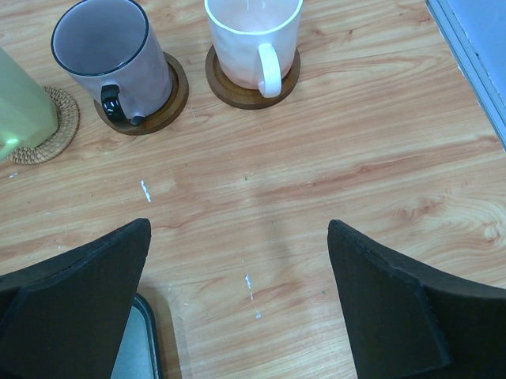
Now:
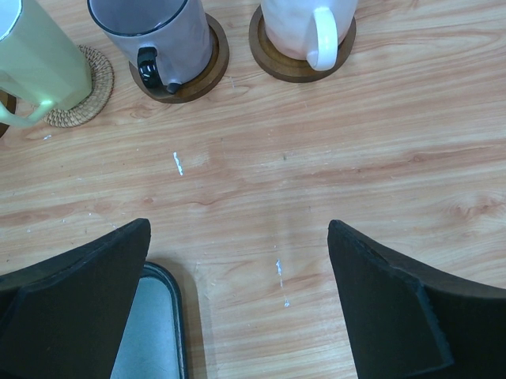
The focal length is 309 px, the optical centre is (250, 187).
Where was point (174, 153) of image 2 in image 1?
[141, 181]
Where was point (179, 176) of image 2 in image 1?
[147, 203]
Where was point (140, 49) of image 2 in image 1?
[103, 87]
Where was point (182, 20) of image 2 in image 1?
[141, 60]
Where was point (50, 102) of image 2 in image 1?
[16, 140]
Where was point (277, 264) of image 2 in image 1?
[246, 278]
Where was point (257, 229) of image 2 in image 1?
[225, 246]
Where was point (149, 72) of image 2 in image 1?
[112, 107]
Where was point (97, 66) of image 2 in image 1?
[62, 105]
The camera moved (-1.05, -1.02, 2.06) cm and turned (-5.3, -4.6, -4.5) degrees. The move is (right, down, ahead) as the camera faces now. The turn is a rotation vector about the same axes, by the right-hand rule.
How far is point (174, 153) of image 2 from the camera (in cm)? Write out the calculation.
Match in image 1: (141, 181)
Lens distortion: small
Corrected for the turn = (141, 181) rotated by (5.3, 4.6, 4.5) degrees = (169, 145)
Parallax in y = 145 - 153 = -8 px, too small to triangulate
Depth ≈ 31.6 cm
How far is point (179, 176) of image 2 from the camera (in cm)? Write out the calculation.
Match in image 1: (147, 203)
Lens distortion: small
Corrected for the turn = (147, 203) rotated by (5.3, 4.6, 4.5) degrees = (174, 167)
Parallax in y = 167 - 176 = -9 px, too small to triangulate
Depth ≈ 31.0 cm
